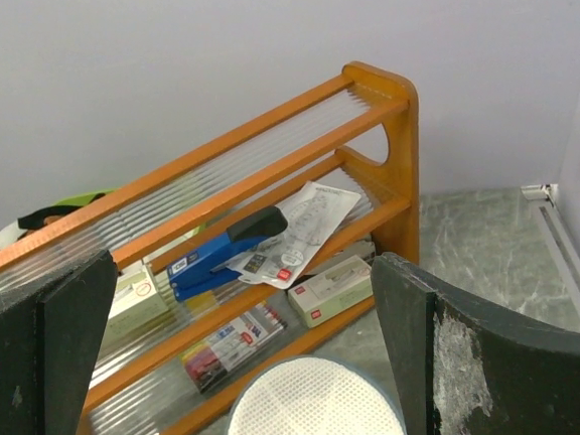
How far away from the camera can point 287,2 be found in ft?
1.899

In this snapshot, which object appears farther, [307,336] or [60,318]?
[307,336]

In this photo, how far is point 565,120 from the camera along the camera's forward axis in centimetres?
65.4

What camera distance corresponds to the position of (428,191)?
0.766 metres

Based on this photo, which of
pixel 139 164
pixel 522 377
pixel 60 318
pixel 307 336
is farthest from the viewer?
pixel 139 164

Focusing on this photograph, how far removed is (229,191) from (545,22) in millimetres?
475

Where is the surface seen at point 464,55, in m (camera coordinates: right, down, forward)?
(0.237, -0.221, 0.606)

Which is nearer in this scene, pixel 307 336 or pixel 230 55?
pixel 307 336

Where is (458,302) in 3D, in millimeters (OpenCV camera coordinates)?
(36, 18, 96)

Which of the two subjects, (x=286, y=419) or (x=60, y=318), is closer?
(x=60, y=318)

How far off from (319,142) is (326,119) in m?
0.091

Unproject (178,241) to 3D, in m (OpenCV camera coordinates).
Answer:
(-0.139, 0.029, 0.535)

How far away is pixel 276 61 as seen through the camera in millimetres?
636

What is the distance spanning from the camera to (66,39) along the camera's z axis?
64.4 cm

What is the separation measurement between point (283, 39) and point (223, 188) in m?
0.312

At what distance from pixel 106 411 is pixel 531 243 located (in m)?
0.637

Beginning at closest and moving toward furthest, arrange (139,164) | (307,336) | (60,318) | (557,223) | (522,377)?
(522,377), (60,318), (307,336), (557,223), (139,164)

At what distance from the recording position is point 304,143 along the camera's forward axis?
0.465 meters

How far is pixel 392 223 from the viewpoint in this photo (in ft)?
1.920

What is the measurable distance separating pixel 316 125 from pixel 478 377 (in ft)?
1.396

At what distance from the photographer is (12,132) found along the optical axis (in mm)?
775

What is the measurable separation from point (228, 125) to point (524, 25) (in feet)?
1.442

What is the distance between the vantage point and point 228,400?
0.530 meters
